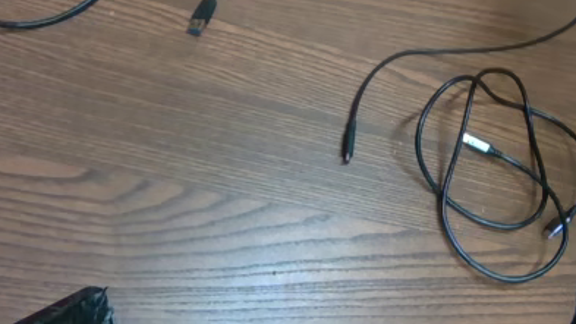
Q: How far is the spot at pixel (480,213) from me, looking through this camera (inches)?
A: approximately 16.5 inches
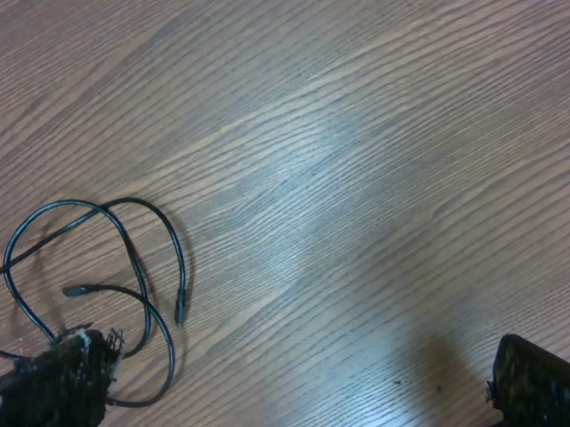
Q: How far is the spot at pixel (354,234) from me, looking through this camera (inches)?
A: approximately 14.2 inches
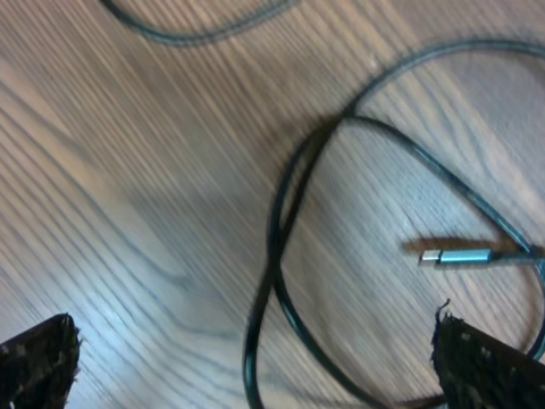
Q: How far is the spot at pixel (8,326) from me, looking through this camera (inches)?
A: approximately 7.9 inches
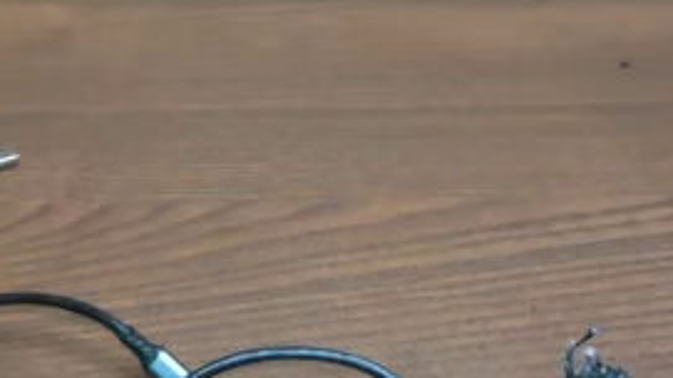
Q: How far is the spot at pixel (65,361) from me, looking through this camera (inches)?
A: approximately 12.1 inches
